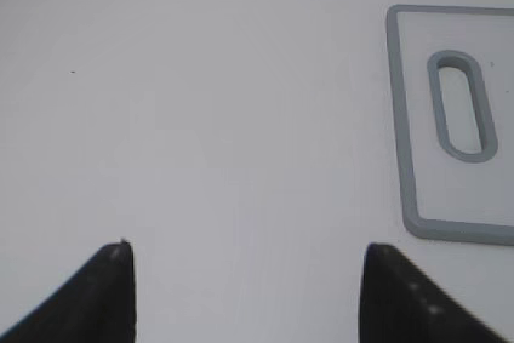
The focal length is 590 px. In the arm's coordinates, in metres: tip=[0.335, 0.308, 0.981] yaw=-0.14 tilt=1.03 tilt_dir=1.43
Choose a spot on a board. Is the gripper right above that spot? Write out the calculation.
Board: at (409, 125)
Going straight down, the gripper lands: below the image
Gap right in the image ≈ 0.122 m
Gap up in the image ≈ 0.227 m
Image right, in the arm's axes = (cos(yaw), sin(yaw)) = (cos(-0.14), sin(-0.14)) = (0.990, -0.140)
Image up, in the arm's axes = (-sin(yaw), cos(yaw)) = (0.140, 0.990)
Move = gap right × image right + gap up × image up = 0.122 × (0.990, -0.140) + 0.227 × (0.140, 0.990) = (0.153, 0.208) m
Target = tip + move = (0.335, 0.308) + (0.153, 0.208) = (0.488, 0.516) m
Distance to move = √(0.153² + 0.208²) = 0.258 m
Lined up (within 0.02 m)? 0.258 ≥ 0.02, so no
